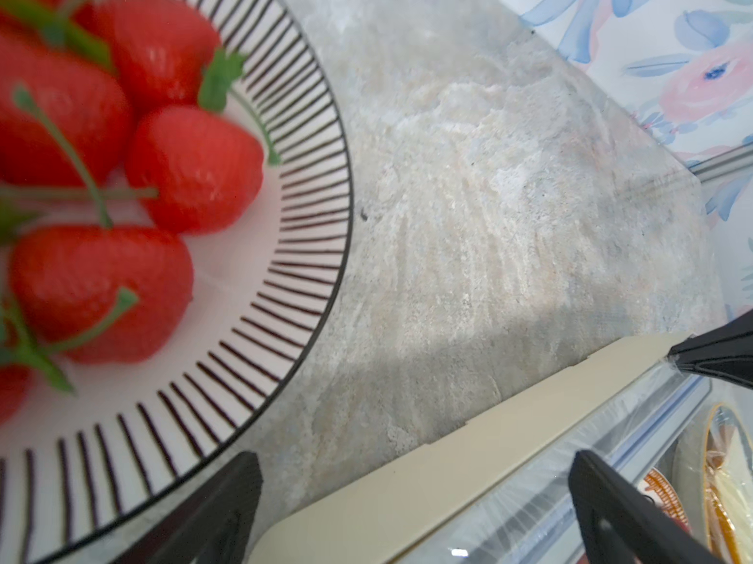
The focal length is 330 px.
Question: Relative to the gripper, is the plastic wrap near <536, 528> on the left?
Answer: no

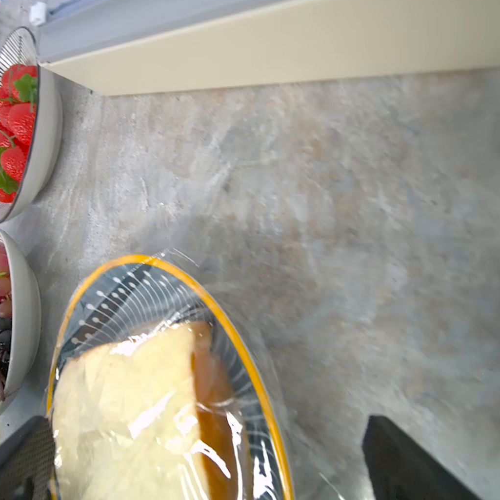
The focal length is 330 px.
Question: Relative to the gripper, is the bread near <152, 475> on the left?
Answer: yes

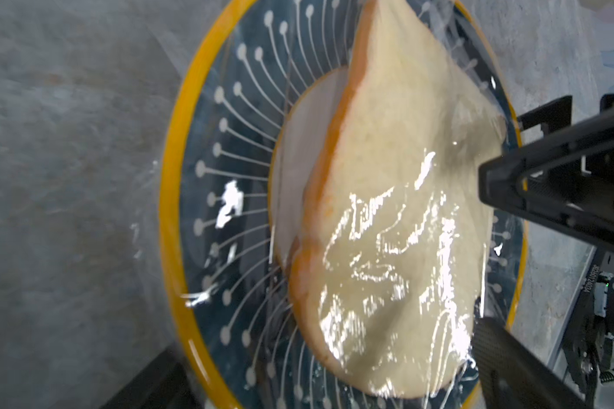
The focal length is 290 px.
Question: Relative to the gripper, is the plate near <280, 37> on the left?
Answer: yes

